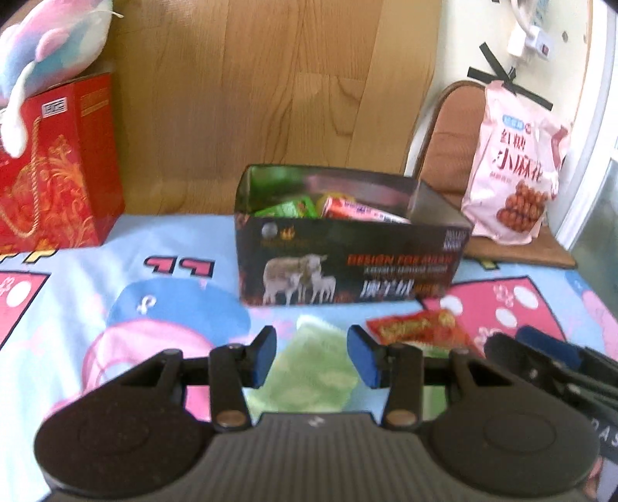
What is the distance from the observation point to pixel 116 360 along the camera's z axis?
16.8 centimetres

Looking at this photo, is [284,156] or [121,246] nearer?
[121,246]

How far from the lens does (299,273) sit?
22.0cm

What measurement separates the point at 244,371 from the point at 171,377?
26mm

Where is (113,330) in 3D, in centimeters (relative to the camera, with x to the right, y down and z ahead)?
(-16.4, 5.3, 18.6)

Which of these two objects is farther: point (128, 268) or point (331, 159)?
point (331, 159)

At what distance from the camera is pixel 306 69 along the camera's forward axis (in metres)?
0.286

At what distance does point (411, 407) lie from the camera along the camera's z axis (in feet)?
0.205

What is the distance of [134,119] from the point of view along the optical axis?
28.2cm

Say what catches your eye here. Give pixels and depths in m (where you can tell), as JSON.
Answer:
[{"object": "wooden board", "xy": [270, 89], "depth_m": 0.299}, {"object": "red-orange packet", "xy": [419, 332], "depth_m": 0.217}, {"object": "red gift bag", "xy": [58, 170]}, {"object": "black snack box", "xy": [348, 270], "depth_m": 0.226}, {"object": "plush toy", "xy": [46, 46]}, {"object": "red-pink packet", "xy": [359, 211], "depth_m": 0.285}]

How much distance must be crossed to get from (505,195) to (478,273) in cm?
13.0

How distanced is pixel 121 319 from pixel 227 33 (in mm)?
322

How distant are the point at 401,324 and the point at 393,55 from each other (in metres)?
0.315

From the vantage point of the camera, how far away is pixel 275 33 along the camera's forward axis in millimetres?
249

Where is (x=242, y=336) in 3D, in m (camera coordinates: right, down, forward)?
(-0.056, 0.054, 0.208)

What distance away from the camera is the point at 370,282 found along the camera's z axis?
9.35 inches

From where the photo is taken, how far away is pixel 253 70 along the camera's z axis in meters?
0.278

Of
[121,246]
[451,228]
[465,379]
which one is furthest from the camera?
[121,246]
